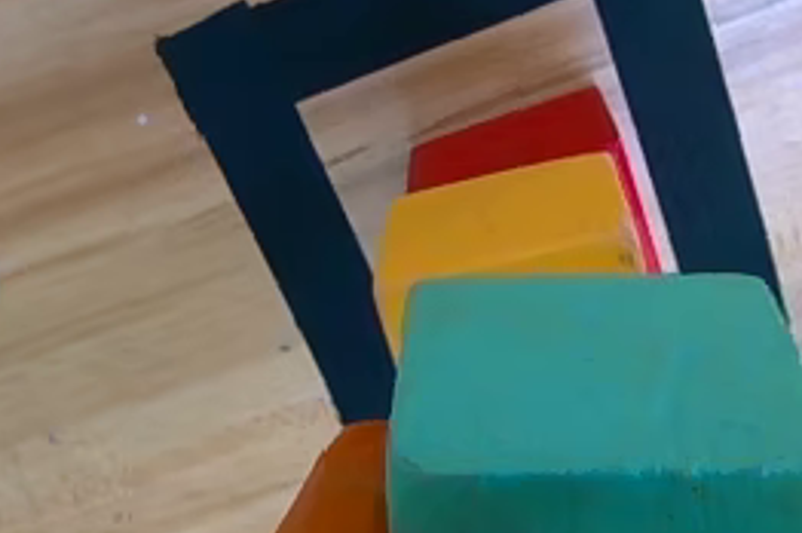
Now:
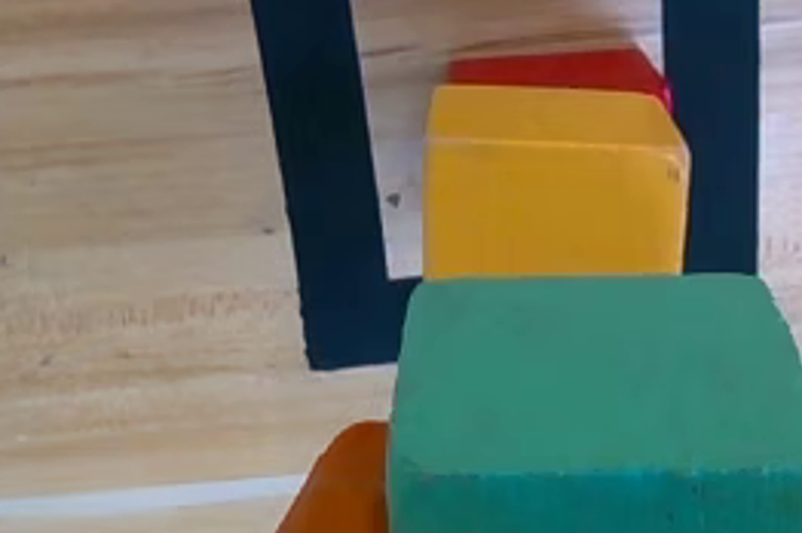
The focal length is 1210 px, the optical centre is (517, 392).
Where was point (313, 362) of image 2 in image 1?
hidden
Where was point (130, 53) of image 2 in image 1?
[111, 220]
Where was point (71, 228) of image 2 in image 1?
[105, 392]
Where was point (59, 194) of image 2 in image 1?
[85, 365]
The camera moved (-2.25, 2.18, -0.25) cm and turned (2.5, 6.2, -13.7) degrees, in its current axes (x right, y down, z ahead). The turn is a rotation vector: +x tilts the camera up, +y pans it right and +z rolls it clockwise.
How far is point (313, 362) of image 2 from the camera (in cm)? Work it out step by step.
In image 1: hidden, so can't triangulate
Depth ≈ 27.4 cm
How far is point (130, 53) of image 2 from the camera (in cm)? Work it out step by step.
In image 1: (111, 220)
Lens distortion: small
With the camera's turn undone = (111, 220) rotated by (-2.5, -6.2, 13.7) degrees = (13, 157)
Parallax in x = 13 - 130 = -117 px
Pixels from centre = 13 - 517 = -504 px
Depth = (focal length · move right - pixels from centre · move ahead) / parallax = (1210 · (-2.25) - (-504) · (-0.25)) / (-117) = (-2722.5 - 126) / (-117) = -2848.5 / (-117) = 24.3 cm
